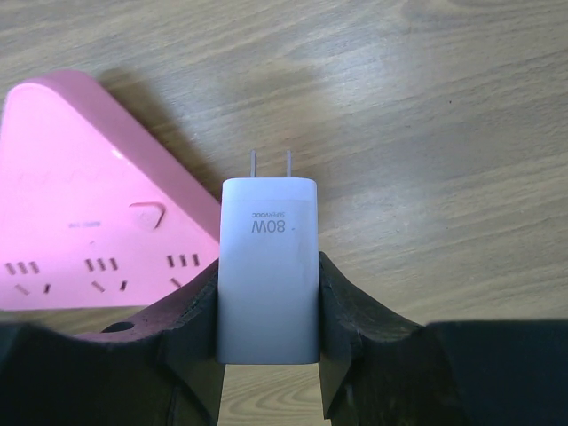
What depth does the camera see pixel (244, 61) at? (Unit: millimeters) I'd say 175 mm.
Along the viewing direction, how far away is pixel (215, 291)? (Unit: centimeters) The camera is 10.5 cm from pixel (215, 291).
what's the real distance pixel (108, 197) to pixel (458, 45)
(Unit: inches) About 7.2 in apart.
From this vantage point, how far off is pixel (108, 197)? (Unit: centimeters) 15.3 cm.
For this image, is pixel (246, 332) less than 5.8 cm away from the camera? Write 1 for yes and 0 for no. 0
